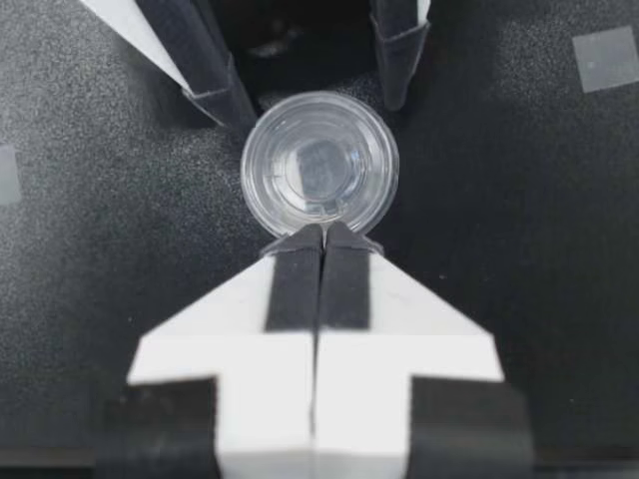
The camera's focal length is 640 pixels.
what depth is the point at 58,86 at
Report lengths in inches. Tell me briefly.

Depth: 9.2 inches.

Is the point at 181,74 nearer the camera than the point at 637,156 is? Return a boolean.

True

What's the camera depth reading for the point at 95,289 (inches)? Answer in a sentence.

I'd estimate 9.1 inches.

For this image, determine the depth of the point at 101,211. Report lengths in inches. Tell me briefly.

9.1 inches from the camera.

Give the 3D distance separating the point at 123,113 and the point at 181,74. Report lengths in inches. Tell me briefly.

Roughly 2.8 inches in a straight line.

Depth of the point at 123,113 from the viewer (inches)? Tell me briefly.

About 9.1 inches from the camera.

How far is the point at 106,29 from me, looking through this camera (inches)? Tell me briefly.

Maybe 9.2 inches.

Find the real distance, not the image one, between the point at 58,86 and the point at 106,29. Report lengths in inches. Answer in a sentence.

I'd say 1.1 inches.

